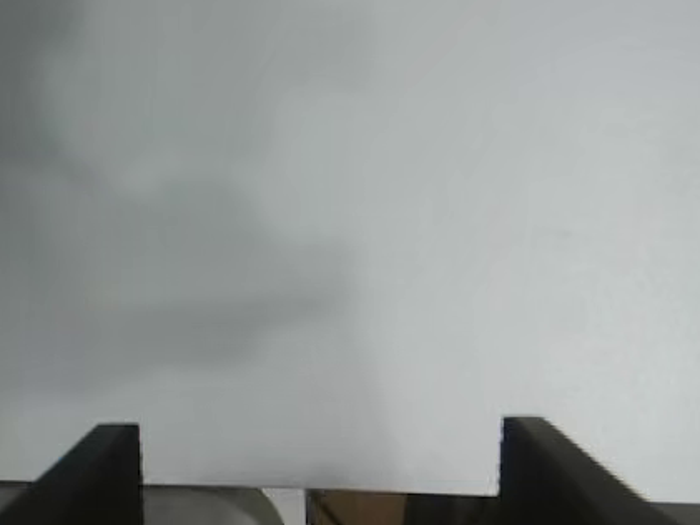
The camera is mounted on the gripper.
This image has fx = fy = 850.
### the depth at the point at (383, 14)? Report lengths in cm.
27.0 cm

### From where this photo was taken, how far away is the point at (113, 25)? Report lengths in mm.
266 mm

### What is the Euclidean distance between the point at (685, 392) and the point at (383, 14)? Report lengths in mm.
159 mm

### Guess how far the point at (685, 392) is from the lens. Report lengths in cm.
29.0 cm

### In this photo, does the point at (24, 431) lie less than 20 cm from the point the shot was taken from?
no

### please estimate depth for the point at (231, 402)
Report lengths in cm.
28.7 cm

